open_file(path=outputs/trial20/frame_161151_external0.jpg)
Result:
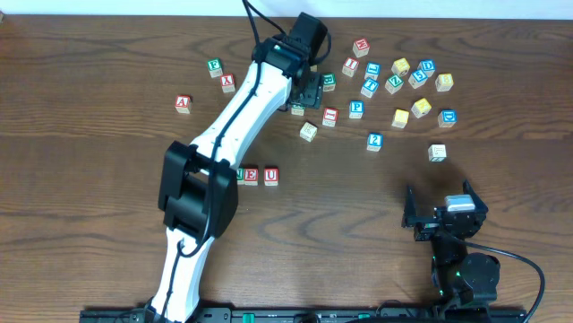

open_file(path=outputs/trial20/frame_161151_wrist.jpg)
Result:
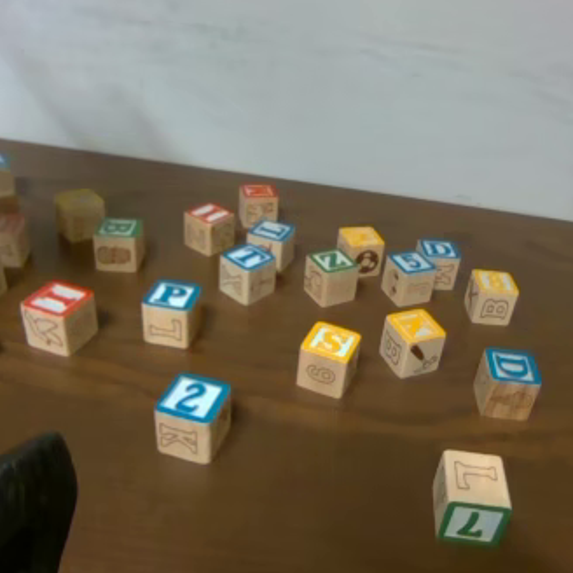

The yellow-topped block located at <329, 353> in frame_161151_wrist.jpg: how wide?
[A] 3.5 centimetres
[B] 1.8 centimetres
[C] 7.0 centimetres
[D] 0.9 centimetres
[A]
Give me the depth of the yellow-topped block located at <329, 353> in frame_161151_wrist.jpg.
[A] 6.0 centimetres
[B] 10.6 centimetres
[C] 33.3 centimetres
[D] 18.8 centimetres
[C]
